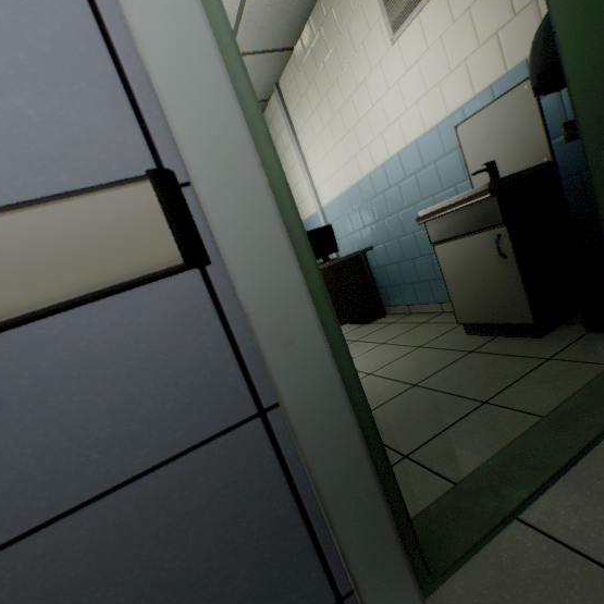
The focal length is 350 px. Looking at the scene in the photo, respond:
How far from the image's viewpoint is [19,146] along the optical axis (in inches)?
24.0

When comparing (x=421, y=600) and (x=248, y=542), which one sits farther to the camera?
(x=421, y=600)

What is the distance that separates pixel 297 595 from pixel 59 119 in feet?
3.48

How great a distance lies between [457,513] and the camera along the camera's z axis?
1.04 meters

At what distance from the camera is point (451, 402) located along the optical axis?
1.75 metres

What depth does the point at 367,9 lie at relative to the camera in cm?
307

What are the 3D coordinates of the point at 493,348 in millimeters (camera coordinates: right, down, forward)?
(1226, 303, 2192)

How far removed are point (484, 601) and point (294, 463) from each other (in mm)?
584

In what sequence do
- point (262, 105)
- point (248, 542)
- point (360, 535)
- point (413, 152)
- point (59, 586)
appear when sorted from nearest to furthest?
point (59, 586) < point (248, 542) < point (360, 535) < point (413, 152) < point (262, 105)

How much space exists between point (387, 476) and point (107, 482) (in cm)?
61

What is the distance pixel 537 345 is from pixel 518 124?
1.44m

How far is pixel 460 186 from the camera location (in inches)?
112

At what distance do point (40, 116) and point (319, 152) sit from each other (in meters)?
4.19

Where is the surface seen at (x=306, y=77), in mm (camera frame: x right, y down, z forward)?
(58, -2580, 4155)

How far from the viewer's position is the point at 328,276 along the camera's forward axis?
4006 mm

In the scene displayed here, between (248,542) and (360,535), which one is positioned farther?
(360,535)

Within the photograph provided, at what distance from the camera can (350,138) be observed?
3836 mm

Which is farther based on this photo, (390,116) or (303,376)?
(390,116)

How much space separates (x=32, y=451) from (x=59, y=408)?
8 centimetres

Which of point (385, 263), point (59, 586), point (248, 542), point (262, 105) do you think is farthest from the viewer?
point (262, 105)

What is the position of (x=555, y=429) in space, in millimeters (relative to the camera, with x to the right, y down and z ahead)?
(928, 468, 1237)

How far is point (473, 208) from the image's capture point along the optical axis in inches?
84.2

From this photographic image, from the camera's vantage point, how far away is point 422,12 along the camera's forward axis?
2.64 metres
